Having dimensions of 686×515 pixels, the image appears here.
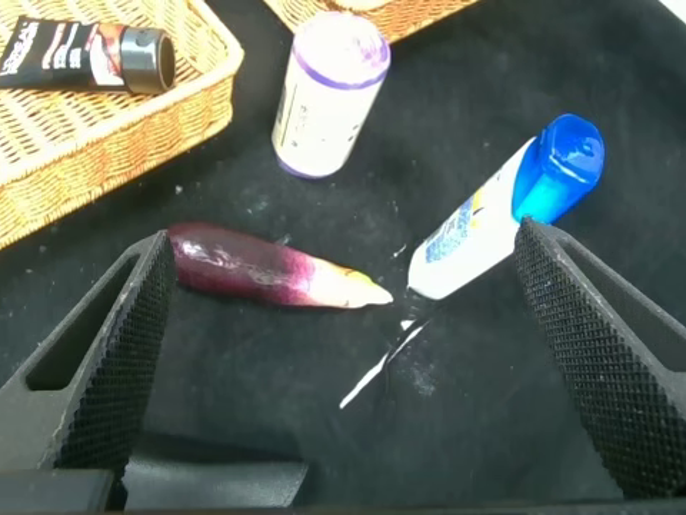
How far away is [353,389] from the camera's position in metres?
0.32

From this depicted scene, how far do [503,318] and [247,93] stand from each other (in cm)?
28.9

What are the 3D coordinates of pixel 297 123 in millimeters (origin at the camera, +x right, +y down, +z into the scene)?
(-33, -96, 331)

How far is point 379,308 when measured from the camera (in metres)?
0.35

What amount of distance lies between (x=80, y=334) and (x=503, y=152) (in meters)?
0.45

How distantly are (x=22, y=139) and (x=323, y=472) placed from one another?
0.32m

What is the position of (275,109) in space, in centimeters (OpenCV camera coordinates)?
(-6.1, -13.1, 40.4)

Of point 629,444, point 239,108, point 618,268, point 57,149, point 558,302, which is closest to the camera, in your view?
point 629,444

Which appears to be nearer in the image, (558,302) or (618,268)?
(558,302)

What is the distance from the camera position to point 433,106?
46.0 centimetres

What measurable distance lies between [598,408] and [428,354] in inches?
10.37

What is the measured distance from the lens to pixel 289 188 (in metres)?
0.38

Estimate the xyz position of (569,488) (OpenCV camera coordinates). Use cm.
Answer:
(16.1, 16.5, 34.1)

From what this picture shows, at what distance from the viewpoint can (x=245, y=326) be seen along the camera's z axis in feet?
1.04

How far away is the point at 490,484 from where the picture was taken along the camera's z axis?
0.33 m

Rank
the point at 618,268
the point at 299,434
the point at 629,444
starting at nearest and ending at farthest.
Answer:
1. the point at 629,444
2. the point at 299,434
3. the point at 618,268

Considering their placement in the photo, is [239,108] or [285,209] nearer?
[285,209]

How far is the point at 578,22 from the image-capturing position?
59.1 centimetres

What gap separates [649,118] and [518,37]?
175 mm

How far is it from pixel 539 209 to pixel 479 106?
0.27 m

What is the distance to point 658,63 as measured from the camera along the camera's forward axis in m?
0.60

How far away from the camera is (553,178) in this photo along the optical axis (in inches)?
9.31

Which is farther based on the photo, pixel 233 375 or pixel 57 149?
pixel 233 375
